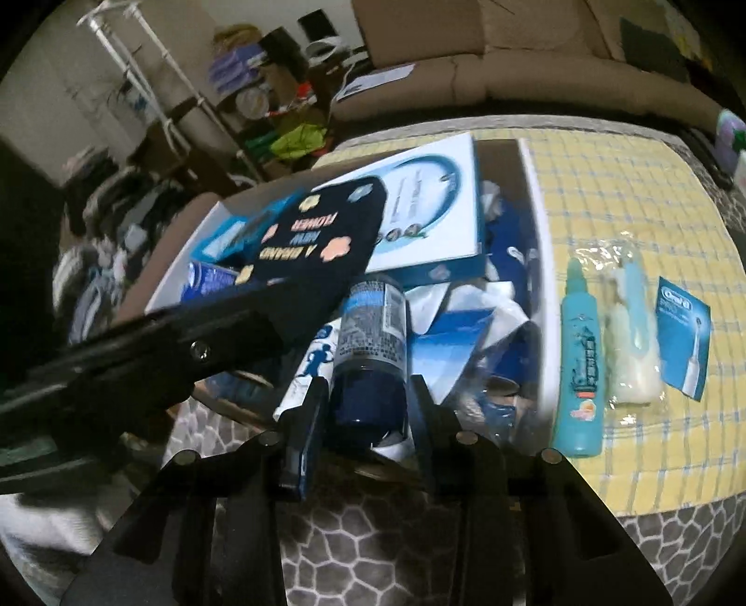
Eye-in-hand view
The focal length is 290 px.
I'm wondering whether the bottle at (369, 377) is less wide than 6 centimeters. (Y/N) Y.
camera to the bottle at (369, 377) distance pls 11.3 centimeters or so.
